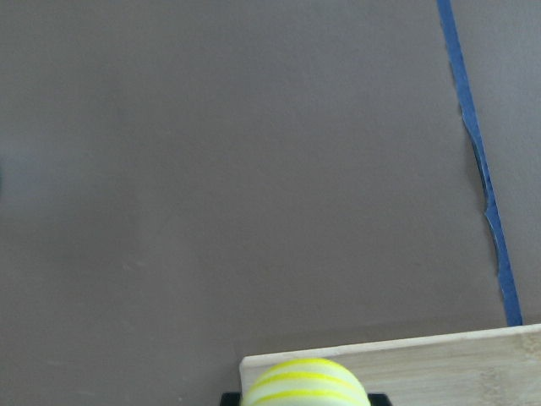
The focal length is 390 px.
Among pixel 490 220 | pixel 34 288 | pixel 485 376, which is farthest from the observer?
pixel 34 288

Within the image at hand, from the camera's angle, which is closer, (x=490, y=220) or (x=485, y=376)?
(x=485, y=376)

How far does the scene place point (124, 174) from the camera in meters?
0.30

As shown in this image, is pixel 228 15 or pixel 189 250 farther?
pixel 228 15

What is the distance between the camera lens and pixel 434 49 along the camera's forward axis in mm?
295

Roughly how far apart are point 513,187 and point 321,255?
0.14 m

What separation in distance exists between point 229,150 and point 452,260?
179 millimetres

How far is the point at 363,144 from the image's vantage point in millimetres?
290

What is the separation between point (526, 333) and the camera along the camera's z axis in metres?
0.25

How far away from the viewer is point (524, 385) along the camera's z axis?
24.5 centimetres

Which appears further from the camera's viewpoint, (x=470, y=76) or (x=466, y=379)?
(x=470, y=76)

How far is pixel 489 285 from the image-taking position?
26.9 cm

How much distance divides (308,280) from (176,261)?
9.9cm

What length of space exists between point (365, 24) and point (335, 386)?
265 mm

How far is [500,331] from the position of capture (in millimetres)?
255

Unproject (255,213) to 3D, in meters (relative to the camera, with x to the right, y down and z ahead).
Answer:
(-0.012, 0.009, 0.290)

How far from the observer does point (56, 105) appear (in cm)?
31.5

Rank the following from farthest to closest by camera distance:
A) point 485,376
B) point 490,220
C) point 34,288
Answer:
point 34,288 > point 490,220 > point 485,376

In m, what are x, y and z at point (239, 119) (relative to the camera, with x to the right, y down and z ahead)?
(-0.025, -0.063, 0.300)

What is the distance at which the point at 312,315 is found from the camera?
0.28 meters

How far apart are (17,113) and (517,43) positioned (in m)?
0.39

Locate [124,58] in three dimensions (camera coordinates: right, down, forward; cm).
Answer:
(-11.9, -11.5, 31.5)

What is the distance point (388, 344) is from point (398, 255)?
6.1 cm
